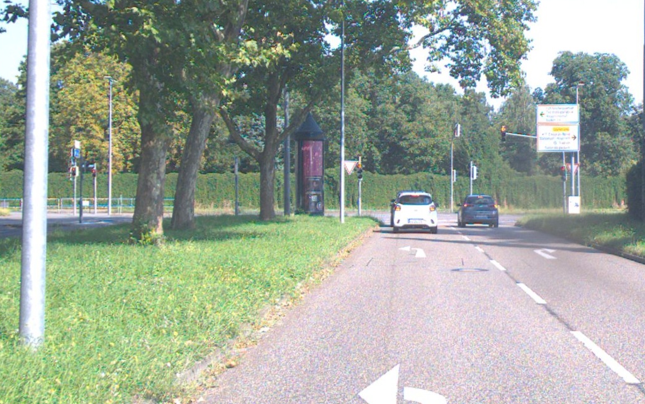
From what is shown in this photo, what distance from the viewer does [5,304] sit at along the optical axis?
925 centimetres

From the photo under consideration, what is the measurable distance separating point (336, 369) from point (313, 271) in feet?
29.3

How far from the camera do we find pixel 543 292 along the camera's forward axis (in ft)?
50.5

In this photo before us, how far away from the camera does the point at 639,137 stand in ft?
140

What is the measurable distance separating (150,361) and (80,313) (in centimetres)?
176

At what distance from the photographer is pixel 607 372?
8.28 m

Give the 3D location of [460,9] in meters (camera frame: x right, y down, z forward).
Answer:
(6.09, -8.06, 44.28)

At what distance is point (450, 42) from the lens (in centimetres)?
4512

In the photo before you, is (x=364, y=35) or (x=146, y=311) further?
(x=364, y=35)

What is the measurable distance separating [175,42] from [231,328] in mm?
9803

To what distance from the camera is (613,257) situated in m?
24.0

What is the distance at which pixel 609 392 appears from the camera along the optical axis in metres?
7.50

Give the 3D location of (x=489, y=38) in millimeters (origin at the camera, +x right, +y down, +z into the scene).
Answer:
(7271, -6789, 43863)

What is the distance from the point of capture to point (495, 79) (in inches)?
1735

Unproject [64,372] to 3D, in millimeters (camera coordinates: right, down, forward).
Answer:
(-1525, 969, 6283)

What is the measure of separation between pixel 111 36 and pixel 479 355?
1172cm

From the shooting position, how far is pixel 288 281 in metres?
14.5

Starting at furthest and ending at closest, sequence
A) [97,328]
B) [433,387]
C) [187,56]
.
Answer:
1. [187,56]
2. [97,328]
3. [433,387]

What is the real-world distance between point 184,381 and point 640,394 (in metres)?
3.33

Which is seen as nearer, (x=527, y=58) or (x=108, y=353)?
(x=108, y=353)

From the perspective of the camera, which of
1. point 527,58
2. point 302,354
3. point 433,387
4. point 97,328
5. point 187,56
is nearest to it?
point 433,387

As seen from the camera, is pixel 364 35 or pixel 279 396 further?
pixel 364 35

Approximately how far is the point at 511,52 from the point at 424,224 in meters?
9.93
